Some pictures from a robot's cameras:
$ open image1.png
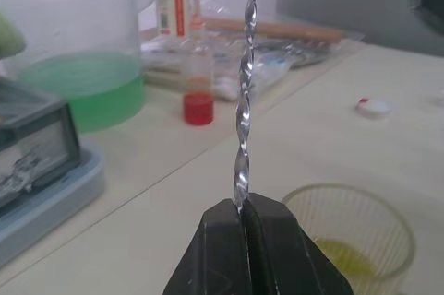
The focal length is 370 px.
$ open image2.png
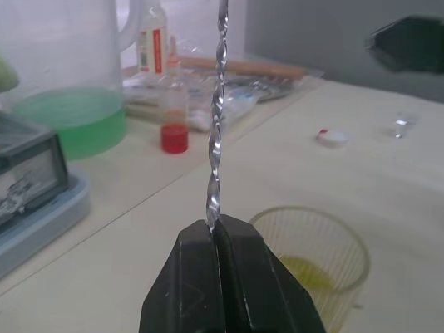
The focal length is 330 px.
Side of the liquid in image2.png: left.
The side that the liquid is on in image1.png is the left.
